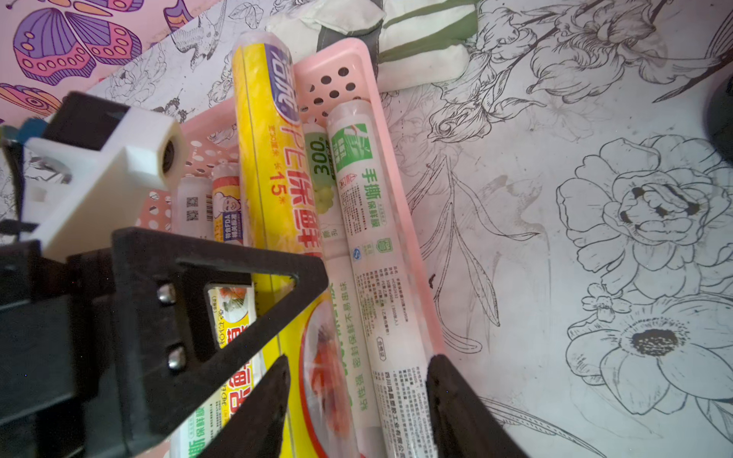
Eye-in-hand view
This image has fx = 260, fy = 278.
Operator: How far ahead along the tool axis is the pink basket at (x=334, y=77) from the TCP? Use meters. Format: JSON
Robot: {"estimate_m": 0.164}
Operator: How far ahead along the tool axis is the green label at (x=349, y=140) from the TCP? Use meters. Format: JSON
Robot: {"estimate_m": 0.148}
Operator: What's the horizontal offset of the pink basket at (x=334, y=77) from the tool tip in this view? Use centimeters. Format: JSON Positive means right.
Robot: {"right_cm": -2.2}
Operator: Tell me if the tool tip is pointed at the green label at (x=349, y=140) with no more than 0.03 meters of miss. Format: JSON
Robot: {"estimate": false}
